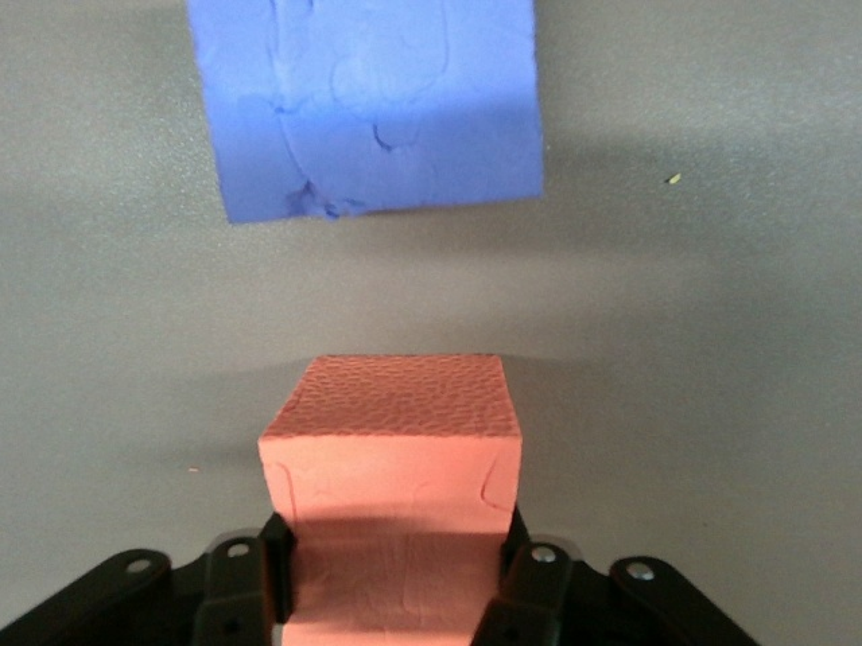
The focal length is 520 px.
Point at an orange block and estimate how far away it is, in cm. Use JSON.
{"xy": [391, 444], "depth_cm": 12.1}
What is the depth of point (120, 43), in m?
0.144
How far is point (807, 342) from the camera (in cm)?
16.9
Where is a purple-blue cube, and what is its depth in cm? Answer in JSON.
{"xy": [371, 101], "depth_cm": 9.4}
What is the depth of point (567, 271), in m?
0.163
